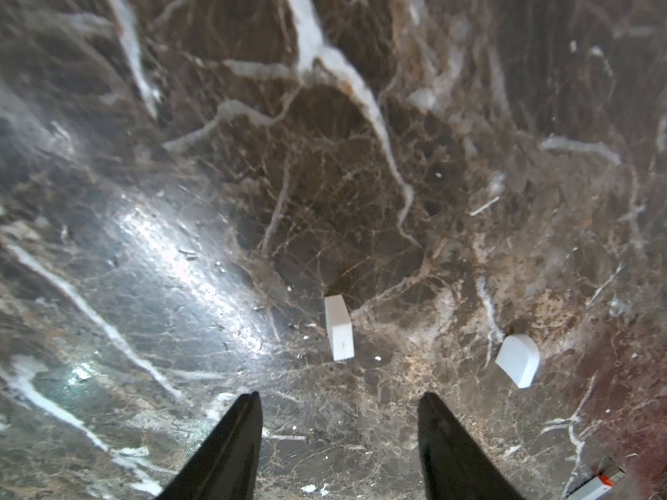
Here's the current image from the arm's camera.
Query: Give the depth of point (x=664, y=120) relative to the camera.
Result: The image puts point (x=664, y=120) at a depth of 10.8 centimetres.
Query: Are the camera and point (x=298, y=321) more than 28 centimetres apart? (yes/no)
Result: no
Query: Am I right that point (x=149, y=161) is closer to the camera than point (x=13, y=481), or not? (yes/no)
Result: yes
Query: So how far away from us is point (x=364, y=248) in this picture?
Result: Relative to the camera, point (x=364, y=248) sits at a depth of 10.9 centimetres.
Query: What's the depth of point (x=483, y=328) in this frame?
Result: The camera is separated from point (x=483, y=328) by 14.1 centimetres.
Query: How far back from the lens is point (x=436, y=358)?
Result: The depth of point (x=436, y=358) is 14.4 centimetres.
